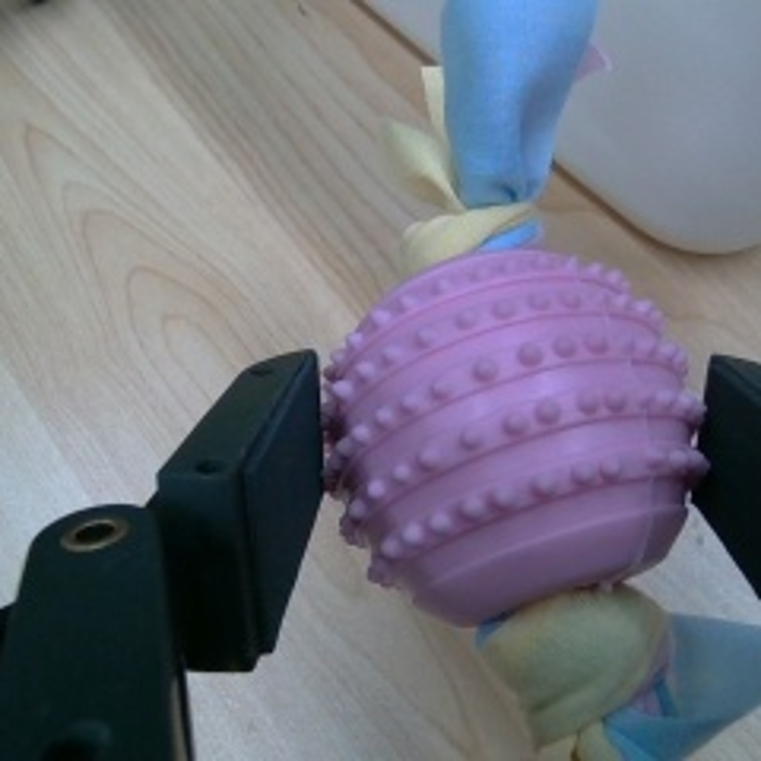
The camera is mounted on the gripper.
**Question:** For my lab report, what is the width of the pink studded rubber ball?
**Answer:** Around 5.2 cm

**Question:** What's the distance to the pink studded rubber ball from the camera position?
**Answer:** Around 8.1 cm

